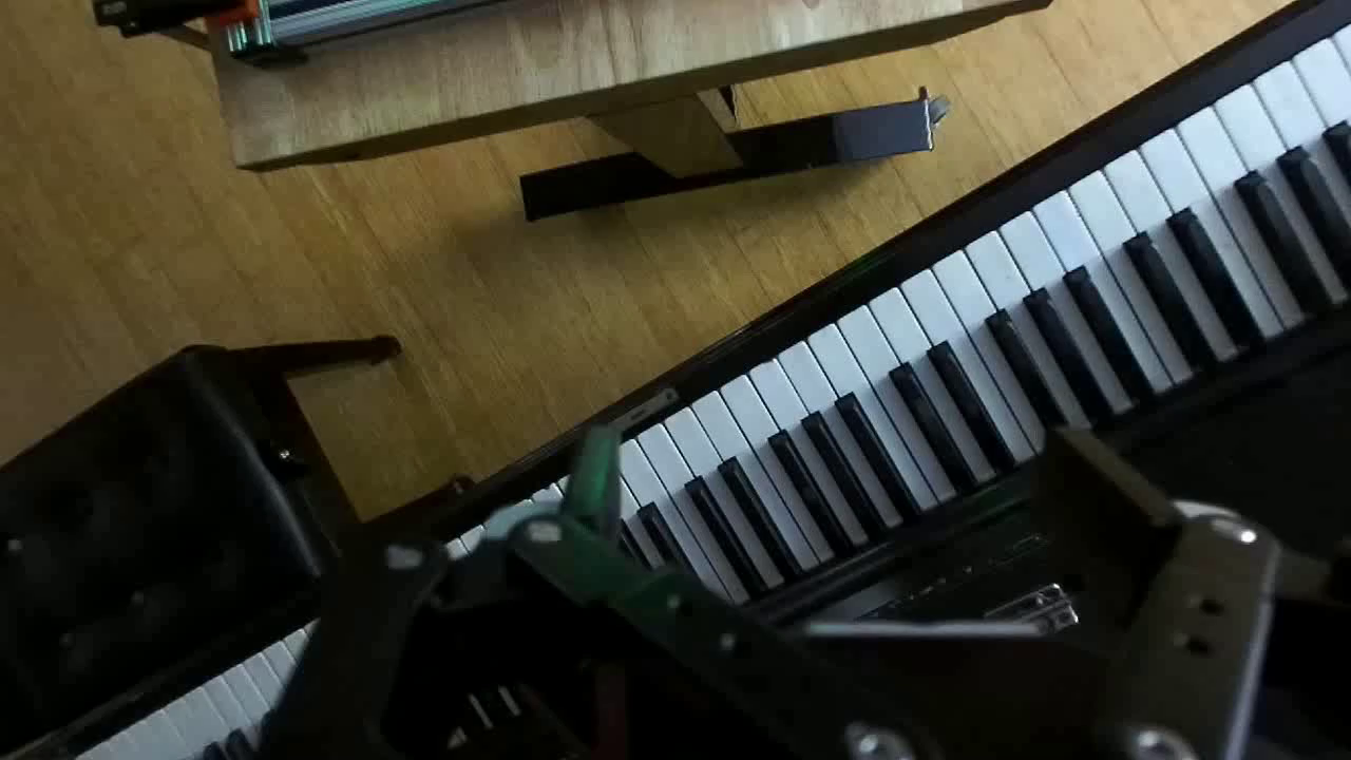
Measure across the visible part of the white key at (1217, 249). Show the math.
Physical size ≈ 13.9 cm
Endpoints: (1155, 137), (1265, 335)
Size in pixels = sqrt((1265 - 1155)^2 + (335 - 137)^2) = 227 px
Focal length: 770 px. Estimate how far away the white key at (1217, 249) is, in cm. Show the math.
Distance = focal length * physical size / size in pixels = 770 * 13.9 / 227 = 47.1 cm
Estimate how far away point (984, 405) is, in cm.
51.5
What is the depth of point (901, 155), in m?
1.20
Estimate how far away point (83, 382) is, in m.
1.56
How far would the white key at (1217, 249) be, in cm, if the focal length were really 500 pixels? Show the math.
Distance = focal length * physical size / size in pixels = 500 * 13.9 / 227 = 30.6 cm
